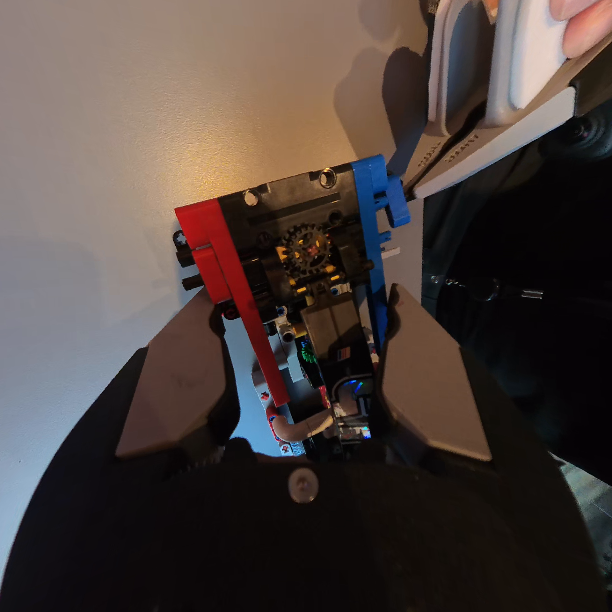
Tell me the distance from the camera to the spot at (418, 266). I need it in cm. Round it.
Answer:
Roughly 19 cm from the viewpoint.
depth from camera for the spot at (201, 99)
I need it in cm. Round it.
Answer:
Its depth is about 12 cm.
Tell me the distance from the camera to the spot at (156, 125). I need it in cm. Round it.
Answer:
12 cm, roughly.
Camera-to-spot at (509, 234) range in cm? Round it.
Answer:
Somewhere near 28 cm.
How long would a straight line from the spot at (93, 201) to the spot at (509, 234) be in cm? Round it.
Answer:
roughly 37 cm
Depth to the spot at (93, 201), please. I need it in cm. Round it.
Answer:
Maybe 12 cm.
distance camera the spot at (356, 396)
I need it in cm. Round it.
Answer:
Around 12 cm.
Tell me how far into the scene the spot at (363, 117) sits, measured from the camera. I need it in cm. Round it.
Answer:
Maybe 15 cm.
